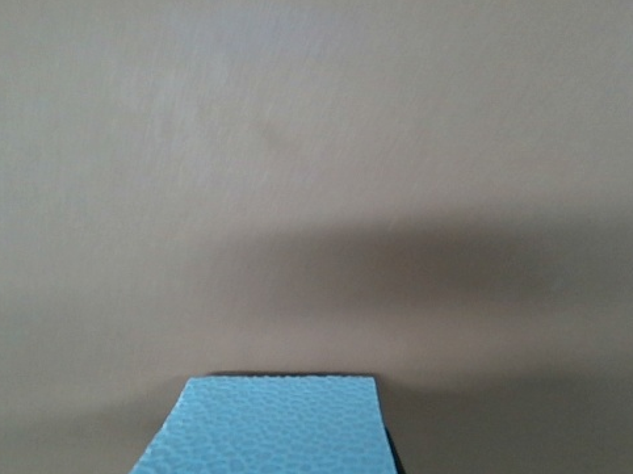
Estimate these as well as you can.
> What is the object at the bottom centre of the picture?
It is a light blue, textured pad that appears to be part of the gripper.
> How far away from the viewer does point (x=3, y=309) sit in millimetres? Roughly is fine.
166 millimetres
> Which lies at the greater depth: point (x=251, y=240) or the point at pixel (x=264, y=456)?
Point (x=251, y=240)
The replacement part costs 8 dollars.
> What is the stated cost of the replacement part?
8 dollars
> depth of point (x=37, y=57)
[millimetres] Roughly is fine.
162 millimetres
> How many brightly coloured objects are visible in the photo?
Only one
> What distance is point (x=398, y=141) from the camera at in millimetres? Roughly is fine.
158 millimetres
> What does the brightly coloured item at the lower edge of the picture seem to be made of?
It seems to be made of rubber or a soft plastic.
